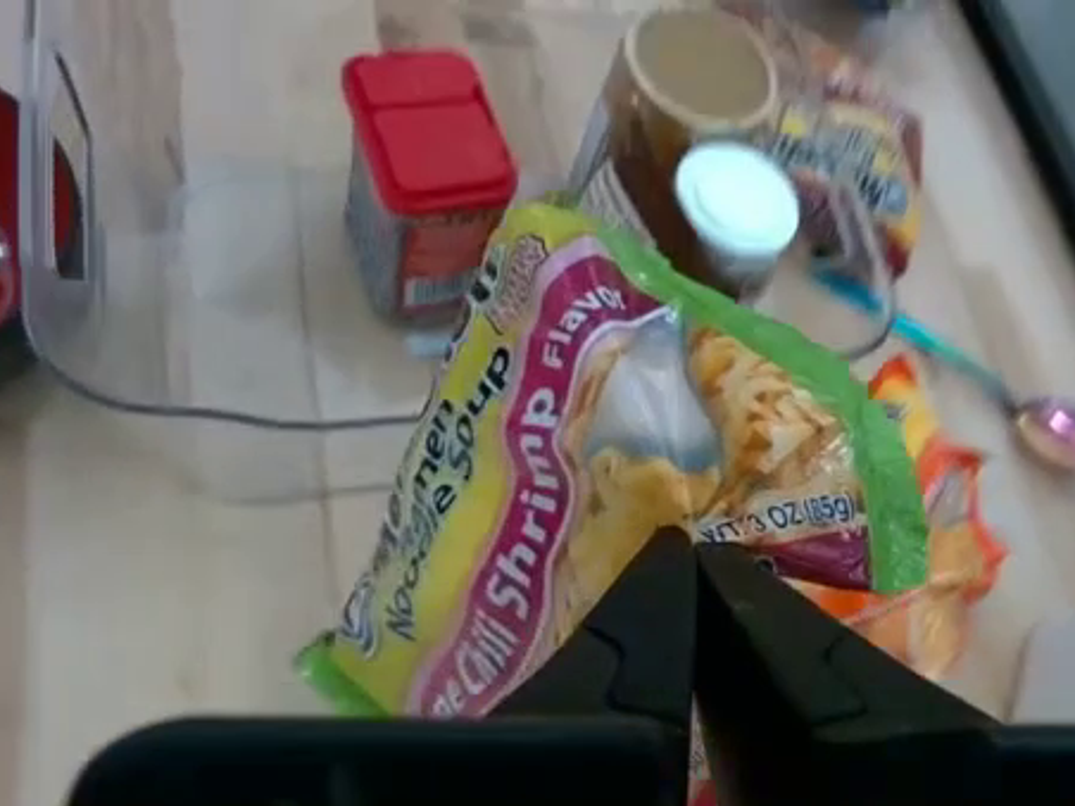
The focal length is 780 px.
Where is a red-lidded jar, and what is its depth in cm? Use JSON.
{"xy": [426, 179], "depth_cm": 25.3}
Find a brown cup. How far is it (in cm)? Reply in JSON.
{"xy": [683, 93], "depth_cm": 26.6}
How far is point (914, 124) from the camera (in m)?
0.424
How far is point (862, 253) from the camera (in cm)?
40.4
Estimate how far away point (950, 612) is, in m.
0.316
